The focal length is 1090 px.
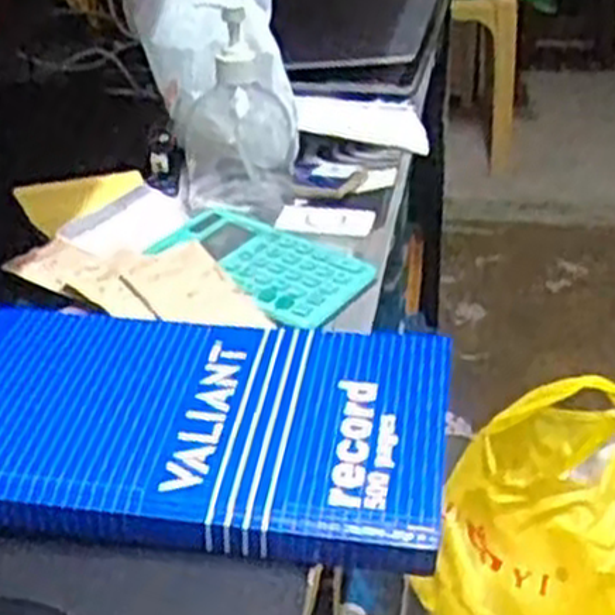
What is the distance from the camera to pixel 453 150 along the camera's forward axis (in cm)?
235.0

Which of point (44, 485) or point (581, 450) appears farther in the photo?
point (581, 450)

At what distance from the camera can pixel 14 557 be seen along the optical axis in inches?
20.61

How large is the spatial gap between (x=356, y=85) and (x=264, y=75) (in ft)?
0.86

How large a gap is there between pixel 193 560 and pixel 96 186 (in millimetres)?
440

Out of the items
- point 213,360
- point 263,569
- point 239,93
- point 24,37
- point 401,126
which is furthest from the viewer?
point 24,37

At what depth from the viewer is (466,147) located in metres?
2.35

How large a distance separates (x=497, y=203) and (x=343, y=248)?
1.61 metres

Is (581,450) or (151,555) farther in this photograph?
(581,450)

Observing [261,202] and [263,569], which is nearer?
[263,569]

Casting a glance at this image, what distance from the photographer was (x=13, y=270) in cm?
75.6

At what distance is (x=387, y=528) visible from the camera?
51.9 cm

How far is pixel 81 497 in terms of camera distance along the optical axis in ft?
1.75

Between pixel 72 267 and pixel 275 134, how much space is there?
223 mm

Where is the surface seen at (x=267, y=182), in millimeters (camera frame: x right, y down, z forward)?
(-33, -101, 892)

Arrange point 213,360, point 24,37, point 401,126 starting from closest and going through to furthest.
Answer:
point 213,360 → point 401,126 → point 24,37

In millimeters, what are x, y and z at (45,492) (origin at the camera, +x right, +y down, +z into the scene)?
(-131, 93, 536)

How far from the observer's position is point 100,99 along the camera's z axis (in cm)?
110.9

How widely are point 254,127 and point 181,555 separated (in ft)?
1.41

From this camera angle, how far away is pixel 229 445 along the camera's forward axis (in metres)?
0.57

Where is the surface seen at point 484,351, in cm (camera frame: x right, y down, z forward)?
(32.1, 8.1, 199.1)

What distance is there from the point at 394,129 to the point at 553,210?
1.46 metres

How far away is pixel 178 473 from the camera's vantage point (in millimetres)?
545
